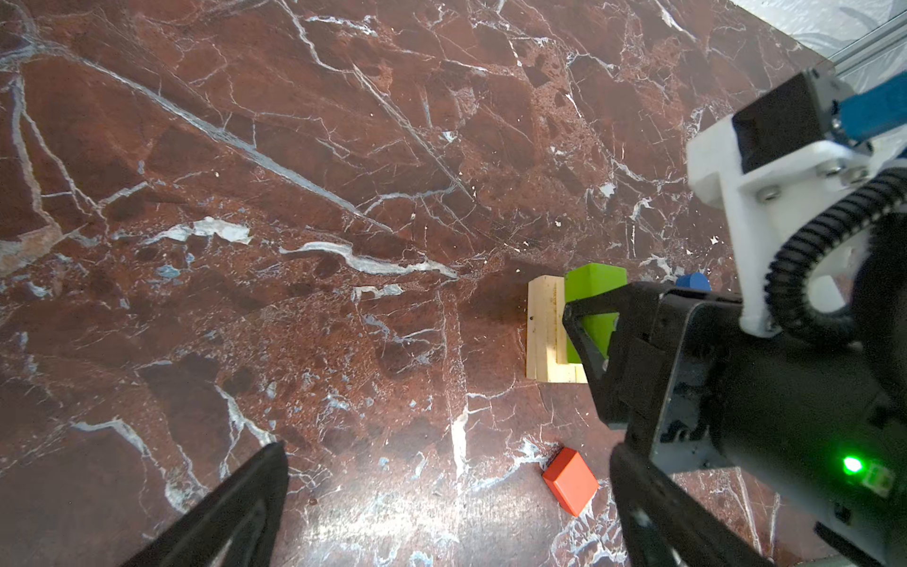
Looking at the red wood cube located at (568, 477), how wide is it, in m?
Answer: I'd put it at 0.033m.
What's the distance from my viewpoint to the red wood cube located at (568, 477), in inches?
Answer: I'd say 9.3in.
